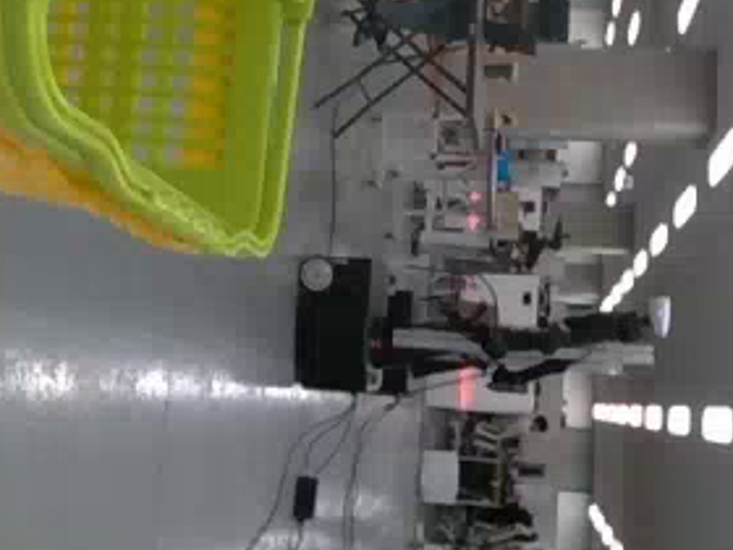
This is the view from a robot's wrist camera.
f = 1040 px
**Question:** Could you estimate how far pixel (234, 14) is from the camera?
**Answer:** 50.5 centimetres

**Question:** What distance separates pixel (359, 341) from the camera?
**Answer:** 447.3 centimetres

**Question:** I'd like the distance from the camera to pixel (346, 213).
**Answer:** 561.0 centimetres

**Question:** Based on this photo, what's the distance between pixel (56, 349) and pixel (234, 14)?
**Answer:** 192.5 centimetres

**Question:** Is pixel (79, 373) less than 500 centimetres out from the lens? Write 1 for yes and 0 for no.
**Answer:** 1

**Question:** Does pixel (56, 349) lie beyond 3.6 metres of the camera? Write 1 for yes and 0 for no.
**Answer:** 0

